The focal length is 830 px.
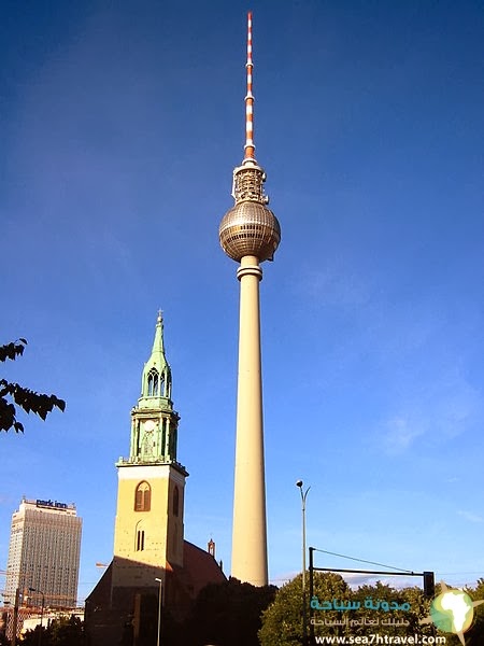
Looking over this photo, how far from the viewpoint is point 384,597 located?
58.4m

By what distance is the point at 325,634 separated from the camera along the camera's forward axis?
5575cm

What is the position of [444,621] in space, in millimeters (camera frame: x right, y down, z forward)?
(8315, 12241, 34188)

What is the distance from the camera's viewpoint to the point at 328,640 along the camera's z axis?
53.3 metres

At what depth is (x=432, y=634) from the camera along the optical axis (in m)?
52.2

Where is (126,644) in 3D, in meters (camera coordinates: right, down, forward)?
(-11.04, 30.64, 79.56)

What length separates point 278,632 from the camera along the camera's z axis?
59.8 metres

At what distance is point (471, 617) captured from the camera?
34125mm

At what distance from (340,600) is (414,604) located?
5129 mm

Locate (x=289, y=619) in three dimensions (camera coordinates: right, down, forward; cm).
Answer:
(343, 2121, 5966)

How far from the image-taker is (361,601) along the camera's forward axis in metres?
58.5

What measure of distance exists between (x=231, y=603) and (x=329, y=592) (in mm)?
20063

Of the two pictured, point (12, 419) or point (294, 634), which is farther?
point (294, 634)

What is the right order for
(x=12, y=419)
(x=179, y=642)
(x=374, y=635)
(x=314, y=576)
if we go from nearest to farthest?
(x=12, y=419) → (x=374, y=635) → (x=314, y=576) → (x=179, y=642)

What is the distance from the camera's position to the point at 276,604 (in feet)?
201

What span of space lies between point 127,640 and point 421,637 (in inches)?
1403

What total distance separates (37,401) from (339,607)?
49622 millimetres

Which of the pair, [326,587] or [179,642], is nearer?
[326,587]

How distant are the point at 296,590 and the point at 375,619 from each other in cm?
685

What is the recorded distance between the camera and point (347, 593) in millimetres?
61094

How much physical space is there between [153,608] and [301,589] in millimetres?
25082

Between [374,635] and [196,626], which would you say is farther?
[196,626]

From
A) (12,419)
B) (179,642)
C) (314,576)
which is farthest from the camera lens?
(179,642)
